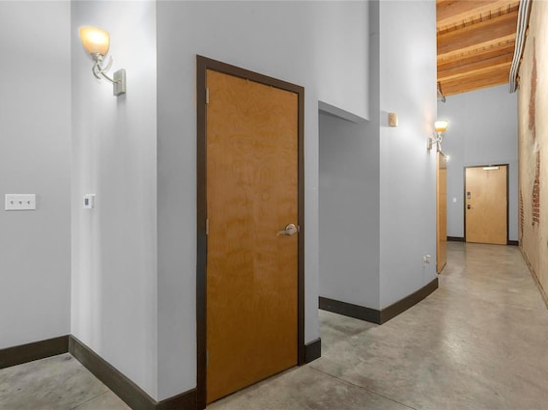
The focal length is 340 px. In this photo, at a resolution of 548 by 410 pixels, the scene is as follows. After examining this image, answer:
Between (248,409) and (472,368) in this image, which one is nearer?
(248,409)

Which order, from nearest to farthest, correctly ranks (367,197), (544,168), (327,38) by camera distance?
(327,38)
(367,197)
(544,168)

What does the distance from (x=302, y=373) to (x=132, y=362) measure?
1152mm

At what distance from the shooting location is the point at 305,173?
262 cm

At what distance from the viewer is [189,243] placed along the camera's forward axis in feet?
6.42

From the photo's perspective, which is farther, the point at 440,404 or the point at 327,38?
the point at 327,38

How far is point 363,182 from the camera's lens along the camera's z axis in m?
3.46

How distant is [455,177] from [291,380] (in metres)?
8.98

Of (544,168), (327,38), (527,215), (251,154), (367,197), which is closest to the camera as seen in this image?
(251,154)

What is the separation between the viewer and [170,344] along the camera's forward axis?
188 centimetres

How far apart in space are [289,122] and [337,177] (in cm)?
139

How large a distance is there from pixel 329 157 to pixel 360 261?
3.94ft

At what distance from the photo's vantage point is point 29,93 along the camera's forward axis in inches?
104

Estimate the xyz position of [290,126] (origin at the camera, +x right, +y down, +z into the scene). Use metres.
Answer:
(0.12, -0.58, 2.48)

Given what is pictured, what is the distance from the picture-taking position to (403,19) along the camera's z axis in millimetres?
3867

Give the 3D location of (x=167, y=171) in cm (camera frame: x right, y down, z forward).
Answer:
(-58, -19, 186)

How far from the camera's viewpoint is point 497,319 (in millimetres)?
3452

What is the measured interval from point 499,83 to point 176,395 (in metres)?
10.3

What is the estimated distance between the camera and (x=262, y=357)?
2308 millimetres

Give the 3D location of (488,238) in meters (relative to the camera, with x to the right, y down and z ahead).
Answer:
(5.82, 0.91, 8.96)

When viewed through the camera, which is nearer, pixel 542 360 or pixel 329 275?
pixel 542 360

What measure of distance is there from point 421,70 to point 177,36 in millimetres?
3564

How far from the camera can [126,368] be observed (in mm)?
2098
